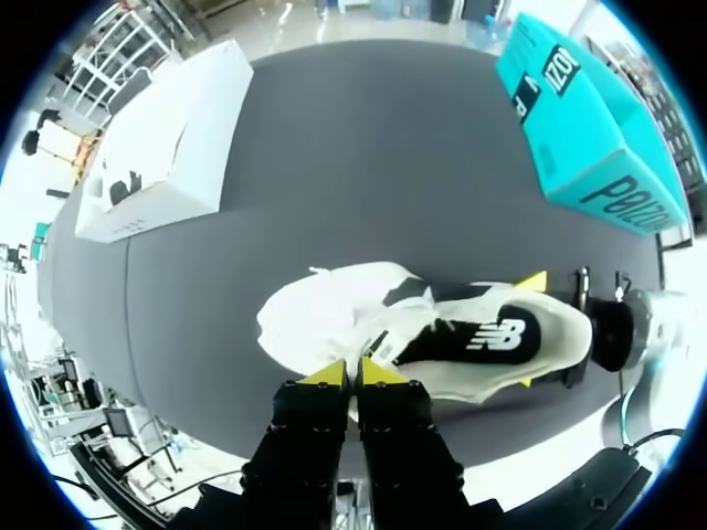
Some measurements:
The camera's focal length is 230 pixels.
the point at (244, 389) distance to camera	24.0 cm
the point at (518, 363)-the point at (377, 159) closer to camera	the point at (518, 363)
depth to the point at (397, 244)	23.7 cm
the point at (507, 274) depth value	22.4 cm
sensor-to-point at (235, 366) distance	24.3 cm
